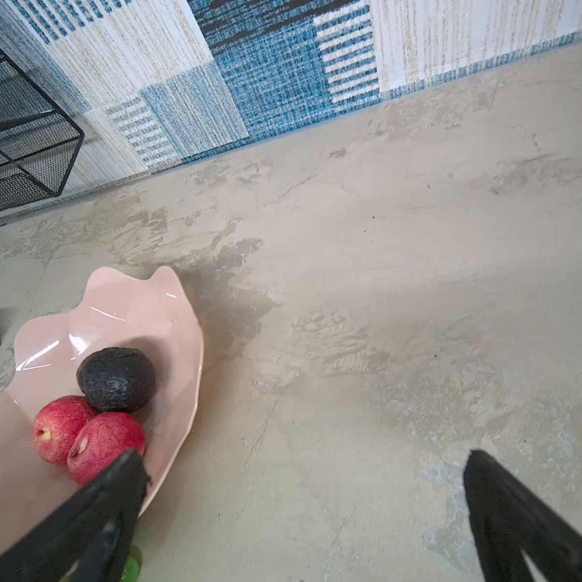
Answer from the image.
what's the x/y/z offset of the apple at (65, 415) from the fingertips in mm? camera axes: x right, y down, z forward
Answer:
(-207, 54, 191)
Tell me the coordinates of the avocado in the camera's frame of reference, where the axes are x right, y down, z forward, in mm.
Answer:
(-166, 70, 291)
